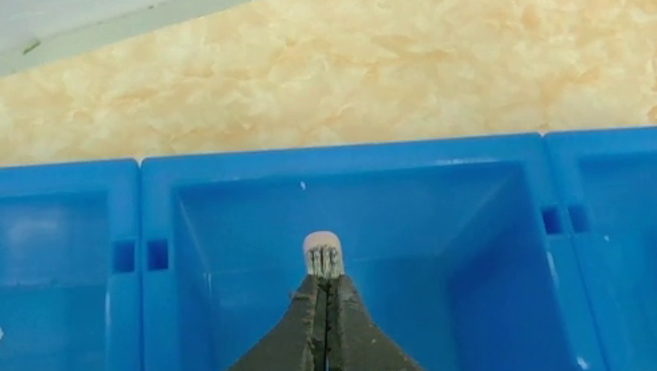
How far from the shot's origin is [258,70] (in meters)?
0.359

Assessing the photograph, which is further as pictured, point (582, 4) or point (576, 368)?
point (582, 4)

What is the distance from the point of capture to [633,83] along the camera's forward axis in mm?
382

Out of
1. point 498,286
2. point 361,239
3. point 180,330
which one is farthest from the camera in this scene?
point 361,239

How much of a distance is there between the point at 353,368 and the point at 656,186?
0.770ft

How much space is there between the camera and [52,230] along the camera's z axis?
0.222 meters

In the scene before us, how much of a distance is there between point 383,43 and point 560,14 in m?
0.129

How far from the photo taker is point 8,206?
19.8 cm

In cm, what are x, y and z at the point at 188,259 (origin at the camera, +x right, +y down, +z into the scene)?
(-5.4, 2.9, 22.4)

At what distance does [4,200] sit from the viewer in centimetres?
19.5

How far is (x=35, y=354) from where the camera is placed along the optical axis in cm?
27.6

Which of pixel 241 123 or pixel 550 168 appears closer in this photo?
pixel 550 168

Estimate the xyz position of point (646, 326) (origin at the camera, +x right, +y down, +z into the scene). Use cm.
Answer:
(17.4, 7.7, 30.9)

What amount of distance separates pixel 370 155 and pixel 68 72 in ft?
0.731

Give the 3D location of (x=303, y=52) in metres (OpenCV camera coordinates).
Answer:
(-0.016, -0.083, 0.367)

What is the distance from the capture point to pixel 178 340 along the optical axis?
0.181 m

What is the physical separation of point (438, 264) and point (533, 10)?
20.3 cm

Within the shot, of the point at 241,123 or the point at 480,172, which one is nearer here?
the point at 480,172

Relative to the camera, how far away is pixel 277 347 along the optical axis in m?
0.095

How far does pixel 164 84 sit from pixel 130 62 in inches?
1.06

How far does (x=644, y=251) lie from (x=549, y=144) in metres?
0.152

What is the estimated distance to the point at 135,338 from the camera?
0.180 metres

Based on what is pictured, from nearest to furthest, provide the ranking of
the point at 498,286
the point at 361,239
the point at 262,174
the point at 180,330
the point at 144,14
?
the point at 180,330, the point at 262,174, the point at 498,286, the point at 361,239, the point at 144,14
